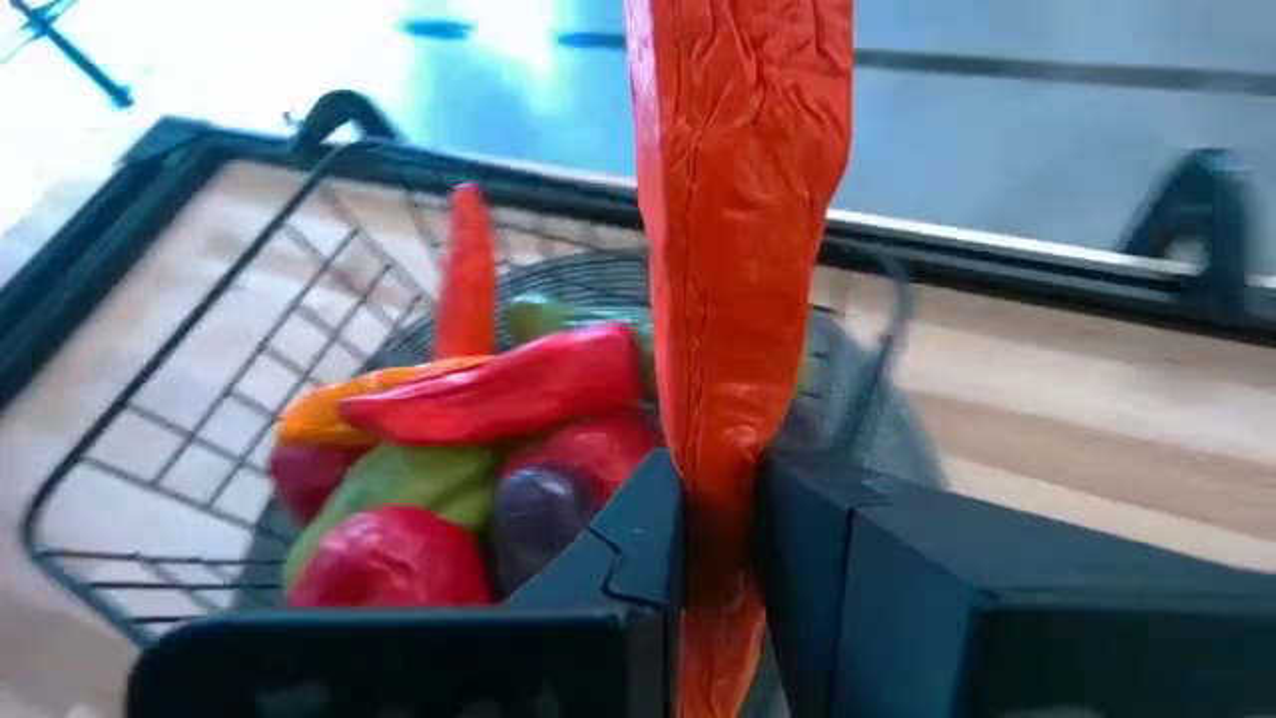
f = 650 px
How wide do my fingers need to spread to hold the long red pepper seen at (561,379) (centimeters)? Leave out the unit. 3.1
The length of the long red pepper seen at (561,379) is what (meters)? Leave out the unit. 0.111
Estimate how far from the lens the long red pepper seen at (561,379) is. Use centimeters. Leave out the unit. 25.1
